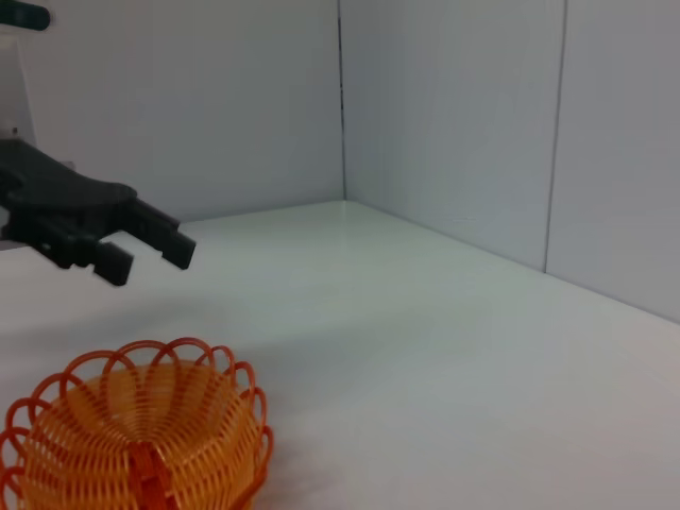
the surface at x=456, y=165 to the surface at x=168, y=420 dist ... 44 centimeters.
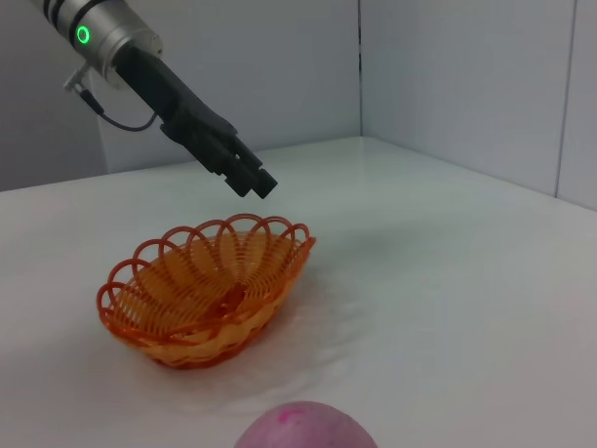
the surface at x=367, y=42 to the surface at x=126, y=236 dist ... 48 centimeters.
